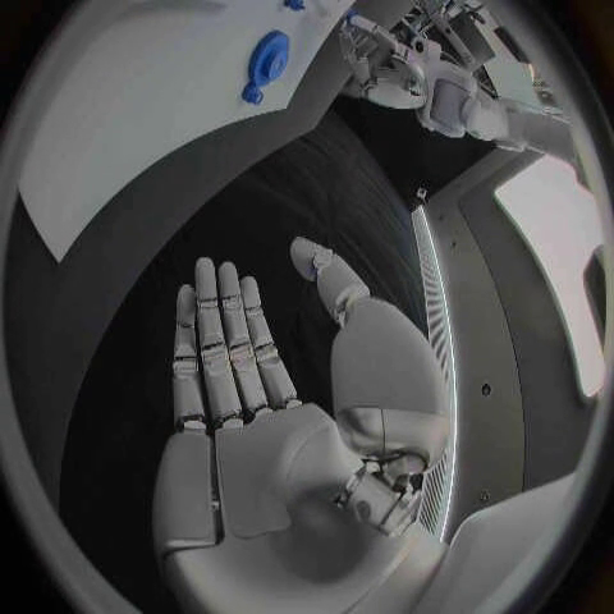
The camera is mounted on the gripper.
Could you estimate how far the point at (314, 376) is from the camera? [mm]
600 millimeters
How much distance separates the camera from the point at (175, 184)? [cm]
15.5 centimeters
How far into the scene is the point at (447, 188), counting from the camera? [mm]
2423 millimeters
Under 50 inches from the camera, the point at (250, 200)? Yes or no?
yes
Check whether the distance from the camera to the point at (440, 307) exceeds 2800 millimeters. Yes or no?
no
